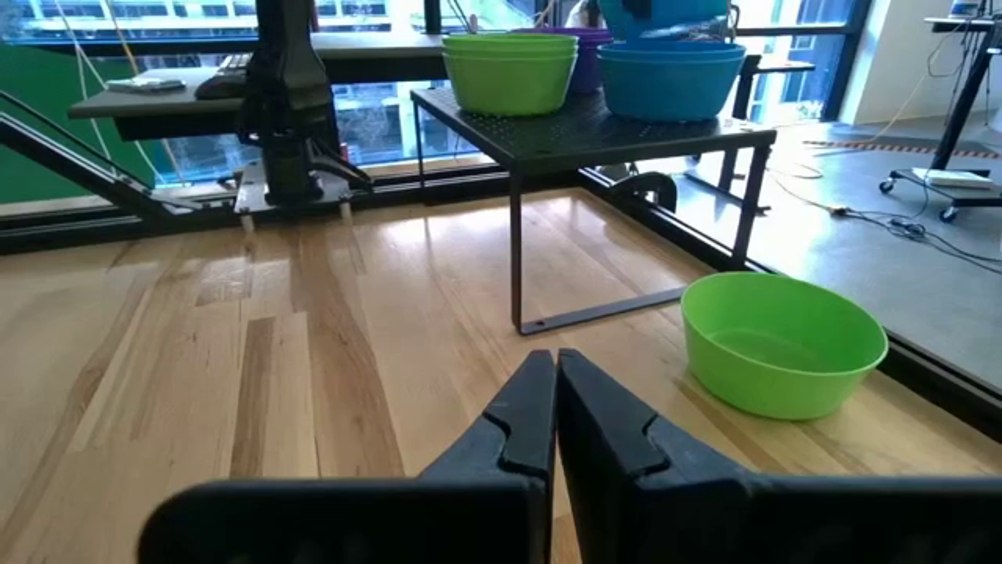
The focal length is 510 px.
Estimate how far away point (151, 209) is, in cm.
54.7
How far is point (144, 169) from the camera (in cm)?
236.3
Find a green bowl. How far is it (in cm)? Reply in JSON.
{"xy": [785, 343], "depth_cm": 36.8}
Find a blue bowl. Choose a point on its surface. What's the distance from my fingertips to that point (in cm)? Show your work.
Where the fingertips would meet: pixel (558, 371), depth: about 10.9 cm
Blue bowl: pixel (659, 91), depth: about 39.7 cm
Forward = object depth - fingertip depth = 39.7 - 10.9 = 28.8 cm
Right of the fingertips: about 10.7 cm
Down from the fingertips: about -17.0 cm
Straight-line distance = sqrt(forward^2 + right^2 + down^2) = sqrt(28.8^2 + 10.7^2 + (-17.0)^2) = 35.1 cm
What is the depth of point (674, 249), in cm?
52.6
